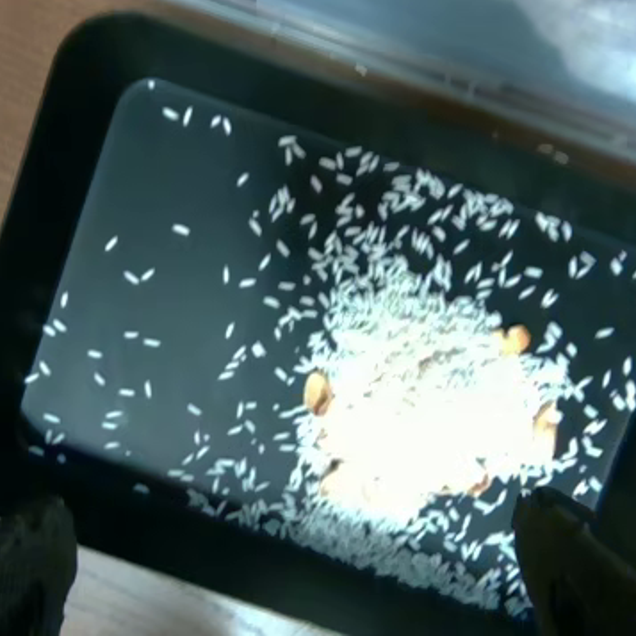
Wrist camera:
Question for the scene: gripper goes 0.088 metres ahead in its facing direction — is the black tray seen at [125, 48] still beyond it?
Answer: yes
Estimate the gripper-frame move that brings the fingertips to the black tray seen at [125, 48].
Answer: left by 0.061 metres, up by 0.067 metres, forward by 0.168 metres
